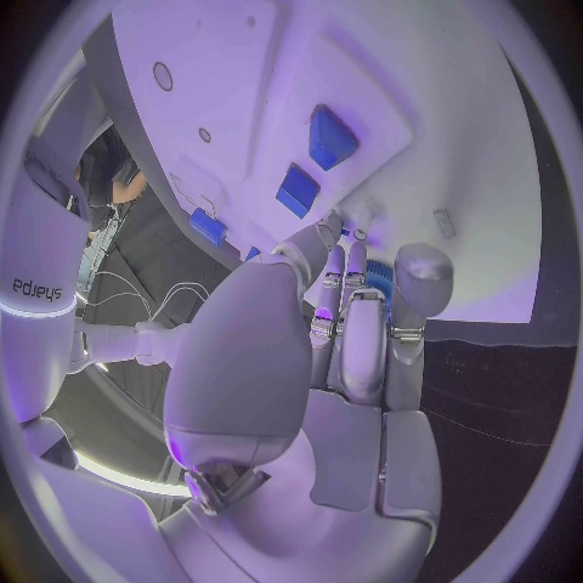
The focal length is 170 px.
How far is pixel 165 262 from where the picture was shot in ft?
3.717

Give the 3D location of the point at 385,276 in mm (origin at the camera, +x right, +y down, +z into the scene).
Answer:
(73, -10, 120)

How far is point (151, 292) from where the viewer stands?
1.041 meters

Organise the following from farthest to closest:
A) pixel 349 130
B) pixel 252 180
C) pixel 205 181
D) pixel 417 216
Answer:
1. pixel 205 181
2. pixel 252 180
3. pixel 417 216
4. pixel 349 130

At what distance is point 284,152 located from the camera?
0.090 meters

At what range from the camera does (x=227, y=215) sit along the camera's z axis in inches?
8.98

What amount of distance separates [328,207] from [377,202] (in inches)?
1.38

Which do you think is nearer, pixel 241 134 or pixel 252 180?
pixel 241 134

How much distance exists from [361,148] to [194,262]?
1441 mm

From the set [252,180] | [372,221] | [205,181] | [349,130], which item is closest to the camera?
[349,130]

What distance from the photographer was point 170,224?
1198 mm

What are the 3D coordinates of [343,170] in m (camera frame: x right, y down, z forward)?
(0.027, -0.054, 0.081)

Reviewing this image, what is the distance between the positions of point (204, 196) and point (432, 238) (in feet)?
0.747

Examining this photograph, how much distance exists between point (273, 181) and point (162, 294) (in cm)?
140.6

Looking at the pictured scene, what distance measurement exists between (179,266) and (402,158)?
1.495 meters

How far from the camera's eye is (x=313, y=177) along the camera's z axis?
9.6 cm

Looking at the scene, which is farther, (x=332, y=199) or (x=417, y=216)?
(x=332, y=199)

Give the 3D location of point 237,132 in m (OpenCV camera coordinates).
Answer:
(-0.040, -0.090, 0.092)

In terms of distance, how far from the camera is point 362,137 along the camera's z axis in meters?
0.060

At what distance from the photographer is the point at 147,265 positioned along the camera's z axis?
42.23 inches

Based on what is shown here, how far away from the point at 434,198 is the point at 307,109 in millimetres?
75

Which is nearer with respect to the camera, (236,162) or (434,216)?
(434,216)

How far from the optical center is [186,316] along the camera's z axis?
112.6 cm
